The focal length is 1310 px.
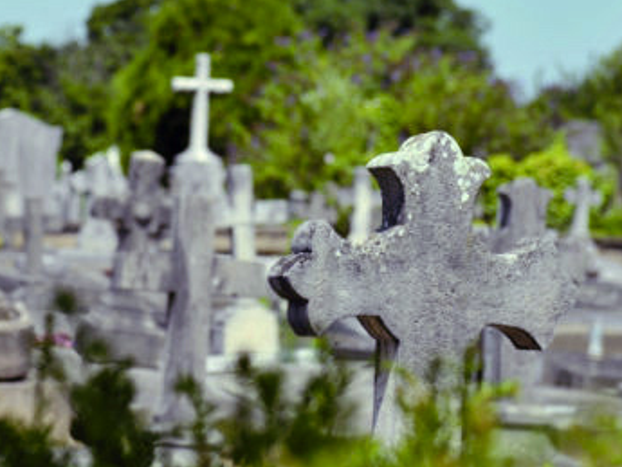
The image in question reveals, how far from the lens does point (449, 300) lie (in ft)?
12.7

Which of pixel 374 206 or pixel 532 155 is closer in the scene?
pixel 374 206

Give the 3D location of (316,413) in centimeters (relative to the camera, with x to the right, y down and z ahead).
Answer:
(1, 31, 228)

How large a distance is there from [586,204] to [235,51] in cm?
1620

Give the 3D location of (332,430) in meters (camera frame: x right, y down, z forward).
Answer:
(0.04, 0.34, 2.28)

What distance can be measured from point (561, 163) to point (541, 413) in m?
13.9

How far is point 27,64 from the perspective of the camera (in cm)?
5386

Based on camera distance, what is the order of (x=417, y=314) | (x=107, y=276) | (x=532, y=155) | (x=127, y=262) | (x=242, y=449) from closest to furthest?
(x=242, y=449) < (x=417, y=314) < (x=127, y=262) < (x=107, y=276) < (x=532, y=155)

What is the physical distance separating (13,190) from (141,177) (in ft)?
40.9

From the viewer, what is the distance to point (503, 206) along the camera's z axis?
995 cm

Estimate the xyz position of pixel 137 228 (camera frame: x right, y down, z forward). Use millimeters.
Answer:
(-1680, -52, 12604)

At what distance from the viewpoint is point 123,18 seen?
217 ft

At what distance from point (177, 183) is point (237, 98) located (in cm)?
1904

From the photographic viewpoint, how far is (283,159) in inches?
1036

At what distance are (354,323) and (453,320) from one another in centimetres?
838

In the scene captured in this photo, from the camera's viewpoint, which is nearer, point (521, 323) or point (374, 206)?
point (521, 323)

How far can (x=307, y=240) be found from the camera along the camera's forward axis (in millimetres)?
3711

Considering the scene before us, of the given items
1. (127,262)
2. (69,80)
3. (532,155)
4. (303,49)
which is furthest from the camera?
(69,80)

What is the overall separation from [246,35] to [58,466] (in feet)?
120

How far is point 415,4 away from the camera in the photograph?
62774 mm

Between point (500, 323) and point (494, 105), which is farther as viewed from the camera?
point (494, 105)

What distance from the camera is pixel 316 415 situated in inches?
89.5

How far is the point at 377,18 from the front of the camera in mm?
61929
